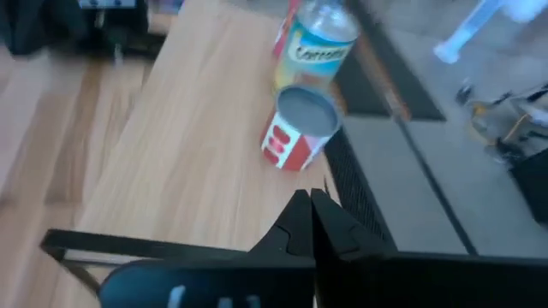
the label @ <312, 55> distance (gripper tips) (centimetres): 20.5
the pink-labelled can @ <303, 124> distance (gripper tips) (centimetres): 13.4
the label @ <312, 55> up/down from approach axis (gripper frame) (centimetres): 5.2 up
